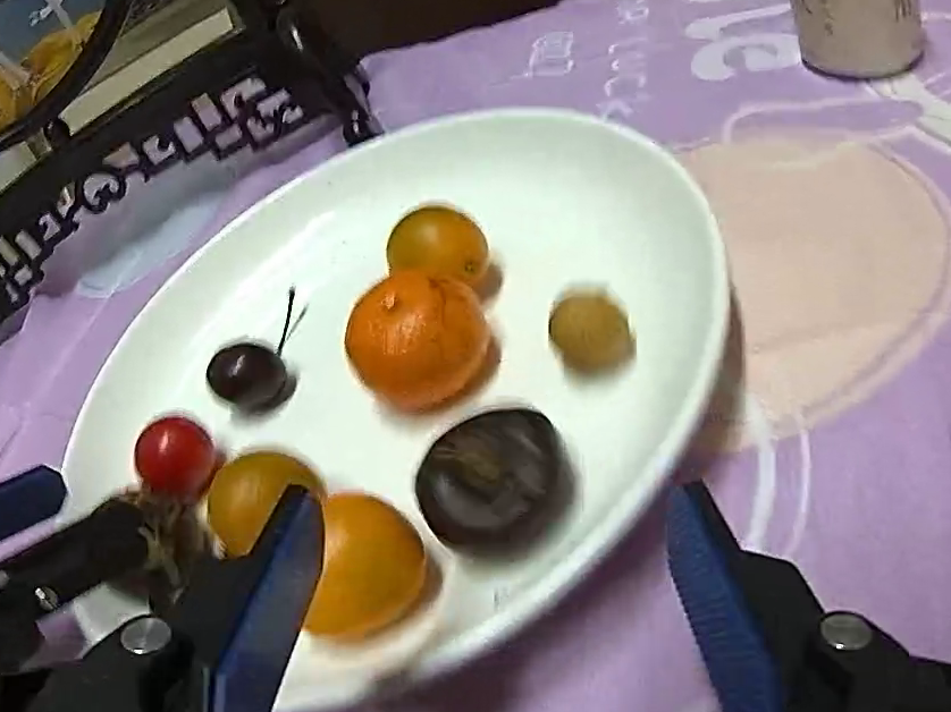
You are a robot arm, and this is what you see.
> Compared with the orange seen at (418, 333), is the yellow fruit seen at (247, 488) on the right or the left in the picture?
left
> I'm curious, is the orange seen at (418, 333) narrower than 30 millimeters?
no
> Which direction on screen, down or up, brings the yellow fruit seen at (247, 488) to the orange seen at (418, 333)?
up
